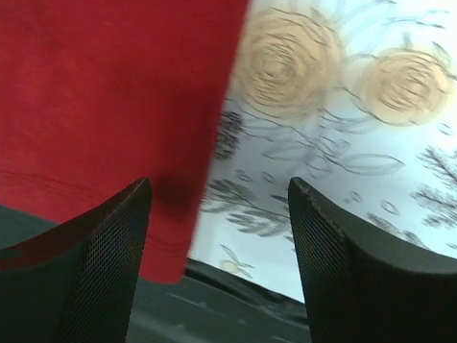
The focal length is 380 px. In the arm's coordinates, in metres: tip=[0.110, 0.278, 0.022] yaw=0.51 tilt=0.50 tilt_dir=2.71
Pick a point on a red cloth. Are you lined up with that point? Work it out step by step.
Red cloth: pixel (78, 26)
Going straight down, the gripper lands at: (227, 172)
Gap right in the picture ≈ -0.055 m
Gap up in the picture ≈ 0.059 m
Picture right, in the arm's axes = (cos(yaw), sin(yaw)) = (cos(0.51), sin(0.51)) = (0.873, 0.488)
Picture up, in the arm's axes = (-sin(yaw), cos(yaw)) = (-0.488, 0.873)
Move = gap right × picture right + gap up × picture up = -0.055 × (0.873, 0.488) + 0.059 × (-0.488, 0.873) = (-0.077, 0.025) m
Target = tip + move = (0.110, 0.278) + (-0.077, 0.025) = (0.033, 0.303) m
Distance to move = √((-0.077)² + 0.025²) = 0.081 m
Lined up (within 0.02 m)? 0.081 ≥ 0.02, so no
